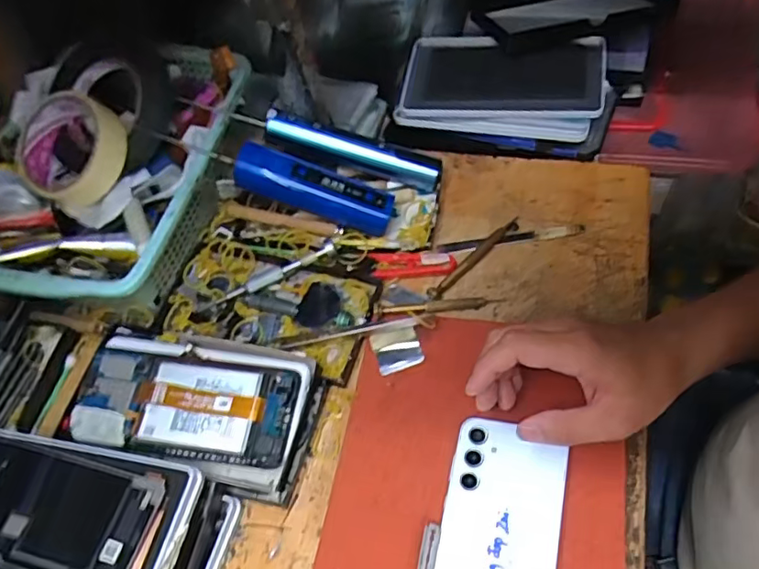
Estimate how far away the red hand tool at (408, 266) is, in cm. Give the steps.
Opposite edges: (373, 267), (457, 263)
Real size parallel to the image plane ≈ 7.2 cm
Apparent size = √((457 − 373)² + (267 − 263)²) = 84 px
Focal length ≈ 560 px
Distance from the camera = focal length × real size / apparent size = 560 × 7.2 / 84 = 48.0 cm
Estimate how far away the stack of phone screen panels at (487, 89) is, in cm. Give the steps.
Opposite edges: (401, 89), (608, 90)
Real size parallel to the image plane ≈ 19.4 cm
Apparent size = √((608 − 401)² + (90 − 89)²) = 207 px
Distance from the camera = focal length × real size / apparent size = 560 × 19.4 / 207 = 52.5 cm
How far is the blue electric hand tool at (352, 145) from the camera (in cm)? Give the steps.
Opposite edges: (265, 121), (440, 180)
Real size parallel to the image plane ≈ 16.3 cm
Apparent size = √((440 − 265)² + (180 − 121)²) = 185 px
Distance from the camera = focal length × real size / apparent size = 560 × 16.3 / 185 = 49.3 cm
